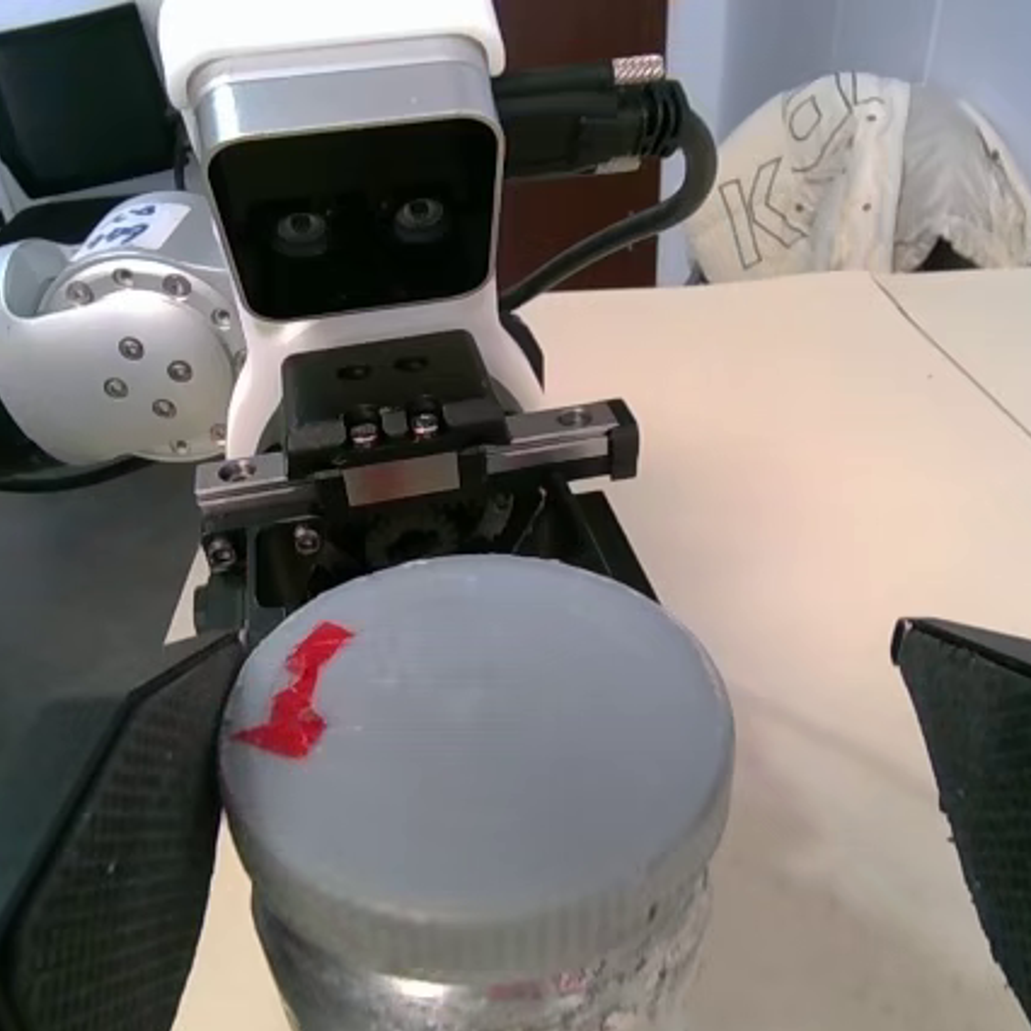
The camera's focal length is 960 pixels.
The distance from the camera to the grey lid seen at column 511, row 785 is eighty-three millimetres.
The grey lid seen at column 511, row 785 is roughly forty-five millimetres across.
